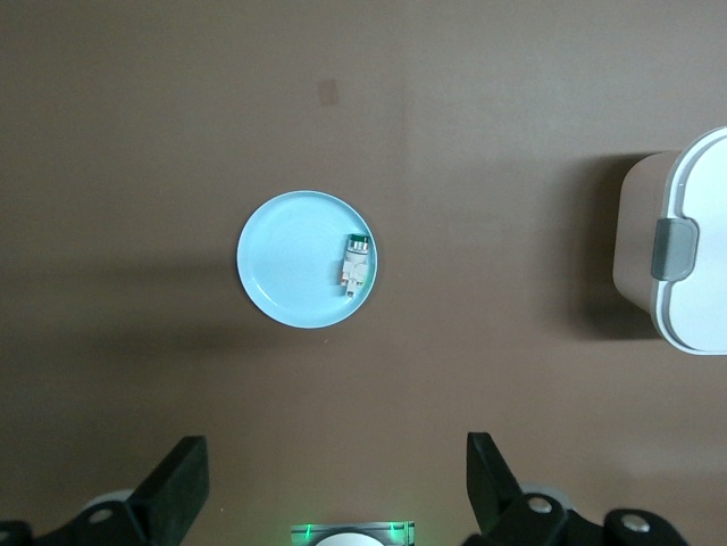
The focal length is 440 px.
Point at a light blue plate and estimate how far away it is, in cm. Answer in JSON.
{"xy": [291, 247], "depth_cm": 59.2}
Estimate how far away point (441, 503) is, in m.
0.69
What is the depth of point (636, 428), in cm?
66.3
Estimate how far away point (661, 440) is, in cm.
66.8
